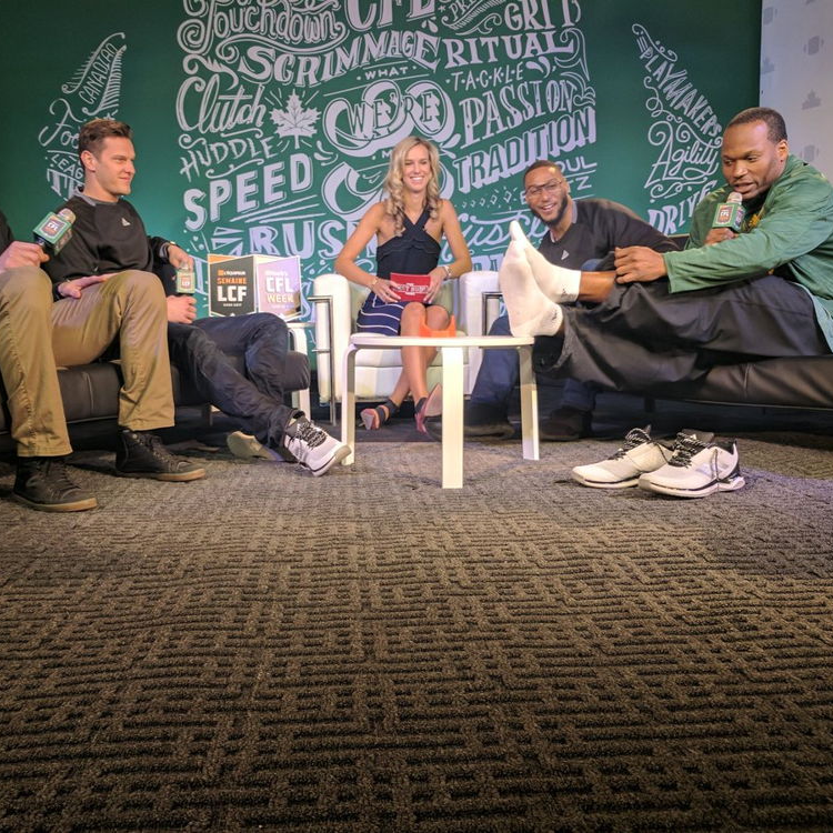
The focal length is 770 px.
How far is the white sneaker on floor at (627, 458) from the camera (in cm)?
191.5
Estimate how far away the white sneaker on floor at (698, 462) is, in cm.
178.4
